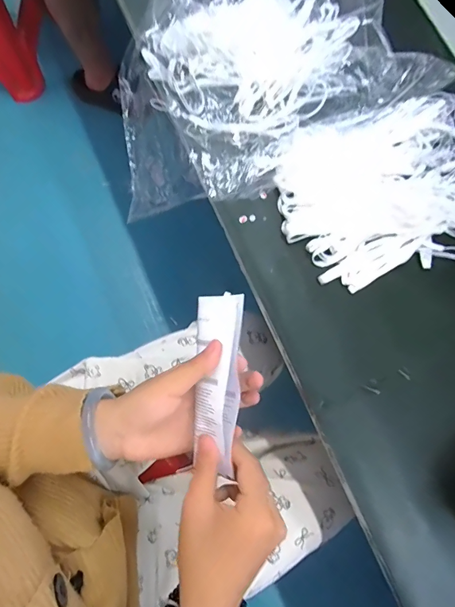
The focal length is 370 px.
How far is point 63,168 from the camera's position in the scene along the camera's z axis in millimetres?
1321

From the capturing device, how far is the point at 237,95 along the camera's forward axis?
1.339ft

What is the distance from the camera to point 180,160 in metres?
0.406

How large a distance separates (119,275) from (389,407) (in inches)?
45.93

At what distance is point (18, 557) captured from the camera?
230 mm

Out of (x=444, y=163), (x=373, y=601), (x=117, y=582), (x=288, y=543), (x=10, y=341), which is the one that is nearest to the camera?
(x=117, y=582)

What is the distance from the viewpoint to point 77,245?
1323 mm

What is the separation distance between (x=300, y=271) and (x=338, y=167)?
11.2 centimetres

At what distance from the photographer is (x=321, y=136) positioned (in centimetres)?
40.1

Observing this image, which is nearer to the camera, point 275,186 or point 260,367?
point 275,186

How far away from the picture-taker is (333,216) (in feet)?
1.275

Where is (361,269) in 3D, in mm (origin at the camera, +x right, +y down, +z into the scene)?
(123, -31, 382)

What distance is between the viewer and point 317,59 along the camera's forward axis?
41.6 centimetres

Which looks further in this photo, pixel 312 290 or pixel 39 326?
pixel 39 326

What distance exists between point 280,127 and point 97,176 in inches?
44.08

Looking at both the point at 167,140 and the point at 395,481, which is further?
the point at 167,140

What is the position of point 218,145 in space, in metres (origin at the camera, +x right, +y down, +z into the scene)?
(-0.015, -0.163, 0.394)

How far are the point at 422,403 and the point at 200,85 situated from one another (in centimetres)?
38.8

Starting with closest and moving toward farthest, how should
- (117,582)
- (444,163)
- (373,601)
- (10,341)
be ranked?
1. (117,582)
2. (444,163)
3. (373,601)
4. (10,341)

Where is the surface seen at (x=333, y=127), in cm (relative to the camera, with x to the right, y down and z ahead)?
(10.0, -17.6, 40.3)

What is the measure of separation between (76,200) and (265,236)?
1173 mm

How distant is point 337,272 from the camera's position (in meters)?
0.381

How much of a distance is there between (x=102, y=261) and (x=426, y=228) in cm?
117.4
